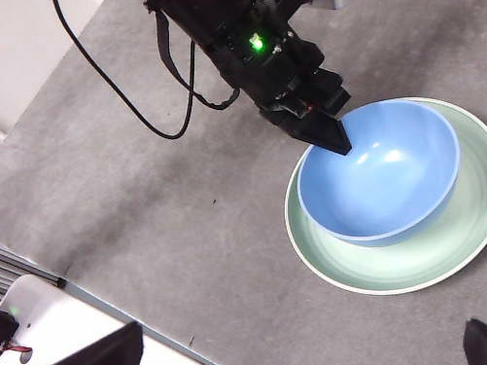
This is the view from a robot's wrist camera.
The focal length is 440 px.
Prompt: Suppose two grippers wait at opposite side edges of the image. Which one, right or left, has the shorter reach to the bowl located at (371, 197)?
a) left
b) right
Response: b) right

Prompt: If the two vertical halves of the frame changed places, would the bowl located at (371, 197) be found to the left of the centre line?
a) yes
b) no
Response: a) yes

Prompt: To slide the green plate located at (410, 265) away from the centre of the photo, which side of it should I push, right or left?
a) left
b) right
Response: a) left

